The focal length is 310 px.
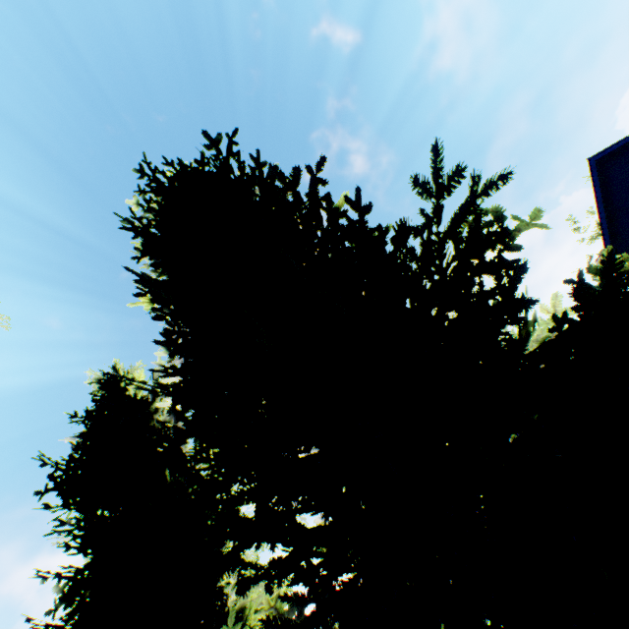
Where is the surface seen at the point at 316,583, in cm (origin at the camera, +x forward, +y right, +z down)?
(167, 1, 142)

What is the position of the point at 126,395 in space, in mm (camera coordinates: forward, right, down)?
(9078, -5433, 2340)

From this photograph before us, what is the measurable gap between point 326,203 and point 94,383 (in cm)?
1101

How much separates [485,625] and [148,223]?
5967mm

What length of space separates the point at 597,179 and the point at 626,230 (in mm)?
3473

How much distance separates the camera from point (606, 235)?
60.8 ft

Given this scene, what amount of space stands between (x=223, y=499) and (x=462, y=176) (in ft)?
7.64

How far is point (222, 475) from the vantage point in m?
1.52

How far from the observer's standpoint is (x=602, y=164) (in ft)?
62.2

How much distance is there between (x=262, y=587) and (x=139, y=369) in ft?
25.9

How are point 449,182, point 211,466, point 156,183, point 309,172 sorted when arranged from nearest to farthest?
point 211,466 → point 449,182 → point 309,172 → point 156,183

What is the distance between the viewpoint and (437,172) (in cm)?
223

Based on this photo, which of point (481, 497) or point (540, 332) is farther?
point (540, 332)

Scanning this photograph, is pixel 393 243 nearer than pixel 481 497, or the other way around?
pixel 481 497

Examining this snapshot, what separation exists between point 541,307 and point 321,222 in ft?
10.1

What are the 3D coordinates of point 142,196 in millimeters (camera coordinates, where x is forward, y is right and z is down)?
(7051, -3845, -2655)

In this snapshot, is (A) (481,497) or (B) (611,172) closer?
(A) (481,497)

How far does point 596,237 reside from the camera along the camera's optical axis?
126 feet

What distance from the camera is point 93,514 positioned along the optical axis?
23.2 feet

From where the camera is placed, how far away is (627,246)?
18219 millimetres

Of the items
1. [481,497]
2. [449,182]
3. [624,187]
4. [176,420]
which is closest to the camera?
[481,497]

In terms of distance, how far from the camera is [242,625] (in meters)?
5.14

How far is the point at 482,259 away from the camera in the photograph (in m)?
2.81
